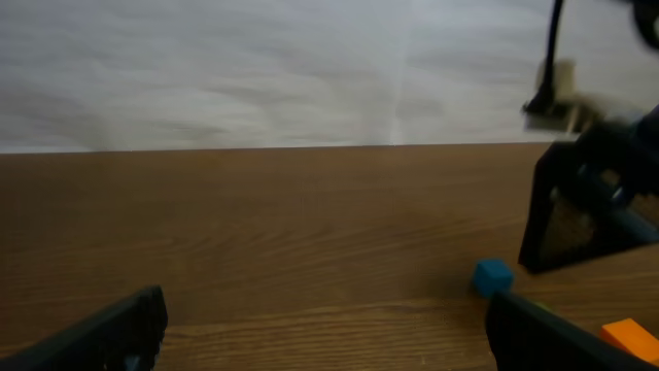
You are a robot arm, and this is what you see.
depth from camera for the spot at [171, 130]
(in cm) 59.3 cm
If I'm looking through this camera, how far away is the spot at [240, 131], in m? 0.616 m
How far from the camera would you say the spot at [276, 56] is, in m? 0.559 m
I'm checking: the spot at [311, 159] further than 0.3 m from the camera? yes
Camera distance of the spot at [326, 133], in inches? 25.5 in
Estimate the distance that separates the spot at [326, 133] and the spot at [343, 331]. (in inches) 16.5 in
